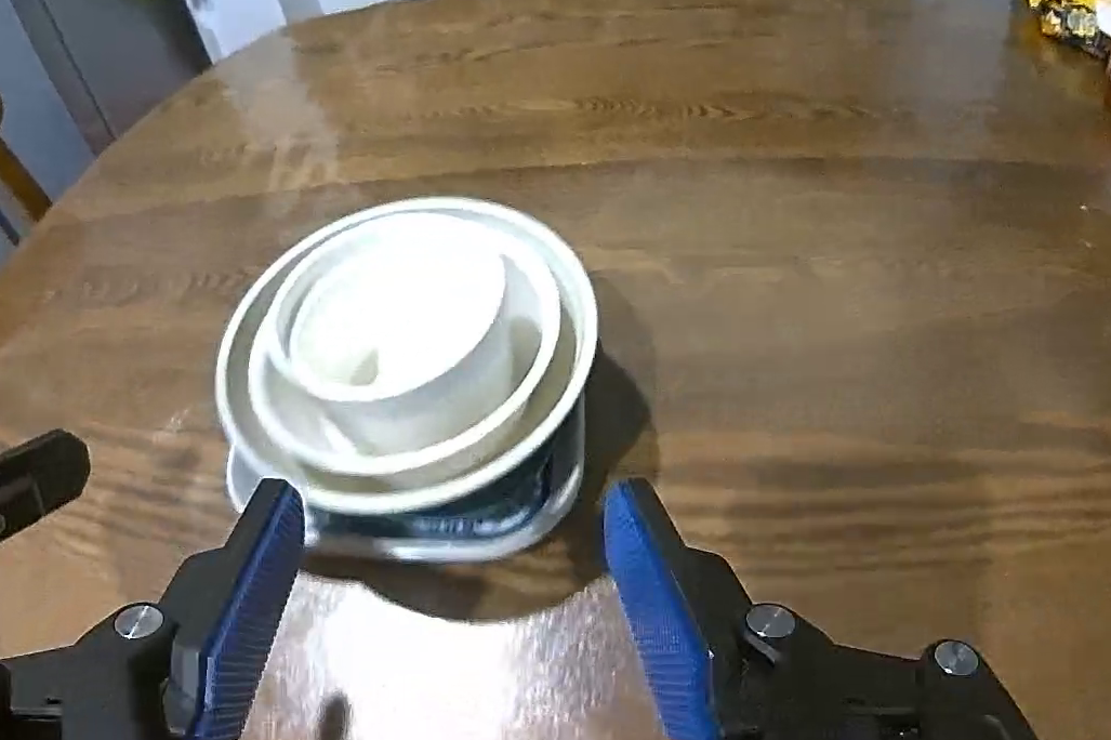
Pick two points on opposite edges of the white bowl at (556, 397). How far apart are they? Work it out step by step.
True span ≈ 13.8 cm
Edges: (238, 448), (578, 259)
Apparent span = √((578 − 238)² + (448 − 259)²) = 389 px
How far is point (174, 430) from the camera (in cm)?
31.7
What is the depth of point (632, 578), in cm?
10.5
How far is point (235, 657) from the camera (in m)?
0.080
